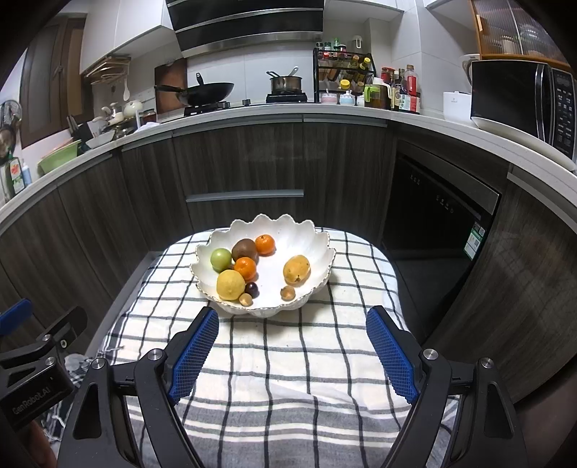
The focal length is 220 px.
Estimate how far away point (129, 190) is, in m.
0.965
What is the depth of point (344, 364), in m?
0.300
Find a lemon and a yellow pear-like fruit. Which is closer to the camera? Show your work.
Lemon: at (230, 284), depth ≈ 37.7 cm
Yellow pear-like fruit: at (296, 270), depth ≈ 42.4 cm
Comparison: 37.7 < 42.4
Closer: lemon
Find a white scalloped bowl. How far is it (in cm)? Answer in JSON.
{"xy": [307, 238], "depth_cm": 50.3}
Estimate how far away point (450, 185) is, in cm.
47.1
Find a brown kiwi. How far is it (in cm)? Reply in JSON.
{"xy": [244, 249], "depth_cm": 46.2}
